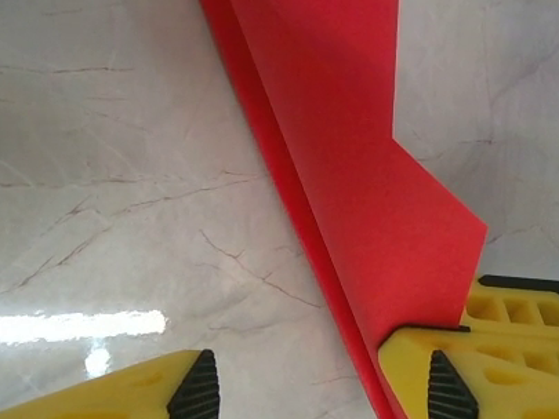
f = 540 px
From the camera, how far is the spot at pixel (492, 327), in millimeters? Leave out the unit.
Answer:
159
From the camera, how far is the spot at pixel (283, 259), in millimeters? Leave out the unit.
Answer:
172
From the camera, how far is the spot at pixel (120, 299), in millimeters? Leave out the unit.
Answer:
141
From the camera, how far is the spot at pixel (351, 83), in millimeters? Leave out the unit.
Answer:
162
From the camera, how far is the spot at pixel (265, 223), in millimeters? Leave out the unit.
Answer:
163
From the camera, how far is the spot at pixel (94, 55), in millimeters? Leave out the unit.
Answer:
117
